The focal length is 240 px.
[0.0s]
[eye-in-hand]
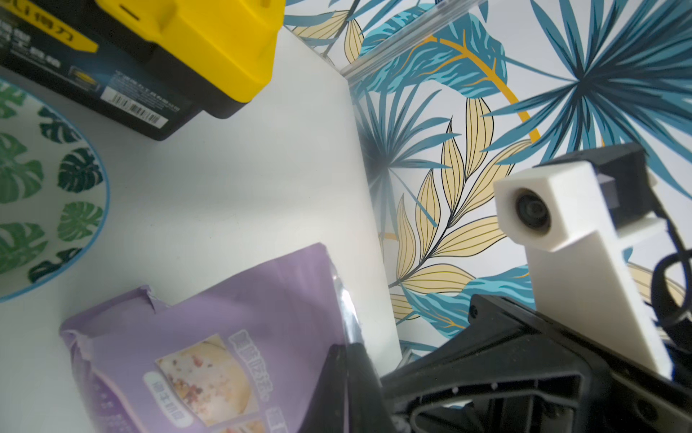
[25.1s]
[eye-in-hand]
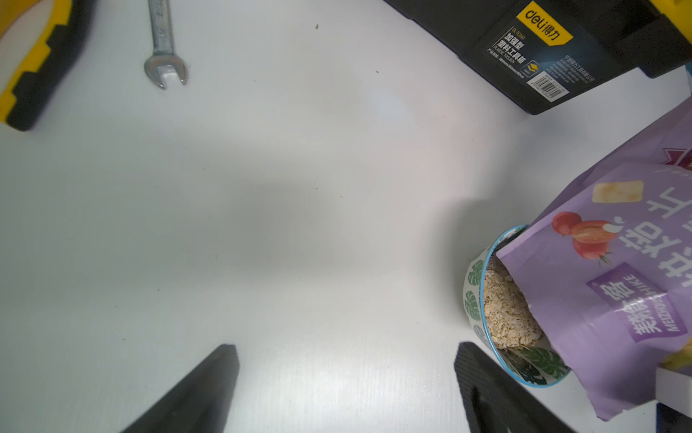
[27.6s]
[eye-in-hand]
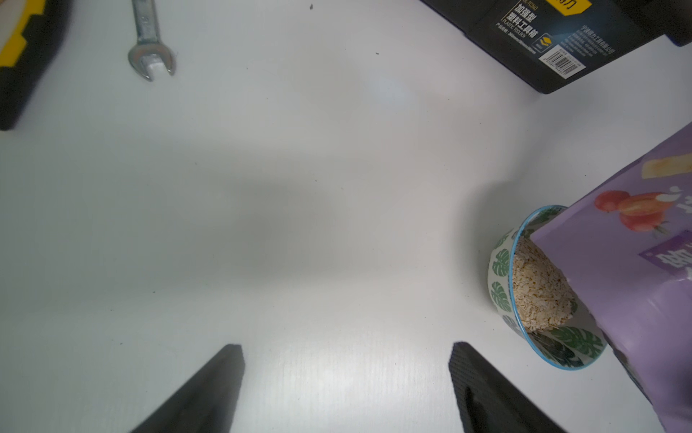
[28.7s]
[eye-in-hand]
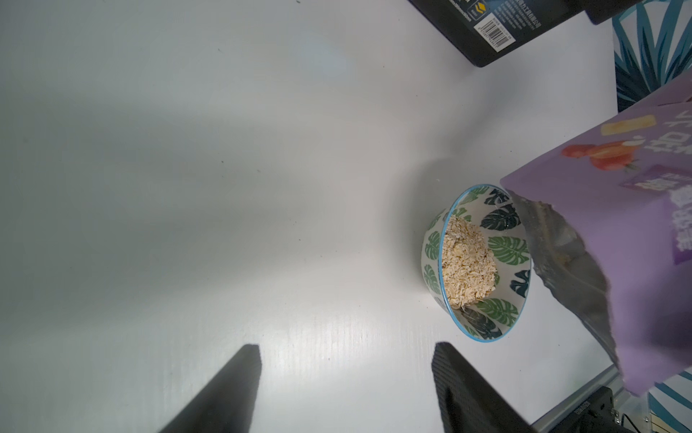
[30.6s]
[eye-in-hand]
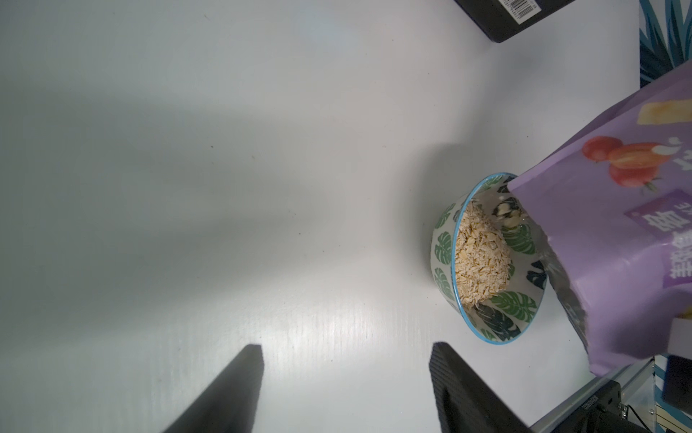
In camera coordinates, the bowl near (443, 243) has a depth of eighteen centimetres.
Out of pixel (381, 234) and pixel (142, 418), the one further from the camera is pixel (381, 234).
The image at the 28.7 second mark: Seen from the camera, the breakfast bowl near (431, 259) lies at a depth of nineteen centimetres.
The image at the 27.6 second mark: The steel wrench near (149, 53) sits seventeen centimetres from the camera.
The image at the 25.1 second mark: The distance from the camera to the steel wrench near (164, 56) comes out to eighteen centimetres.
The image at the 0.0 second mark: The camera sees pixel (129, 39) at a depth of fifteen centimetres.
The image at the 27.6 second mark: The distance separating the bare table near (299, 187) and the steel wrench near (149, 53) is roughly fourteen centimetres.
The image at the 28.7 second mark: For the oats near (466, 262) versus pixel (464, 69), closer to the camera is the oats near (466, 262).
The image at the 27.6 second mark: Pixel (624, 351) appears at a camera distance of fifteen centimetres.
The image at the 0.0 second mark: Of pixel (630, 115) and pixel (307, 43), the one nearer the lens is pixel (630, 115).
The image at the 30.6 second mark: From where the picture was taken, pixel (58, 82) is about eleven centimetres away.
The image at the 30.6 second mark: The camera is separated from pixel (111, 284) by twelve centimetres.
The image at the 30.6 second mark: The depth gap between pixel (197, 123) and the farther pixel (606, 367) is two centimetres.
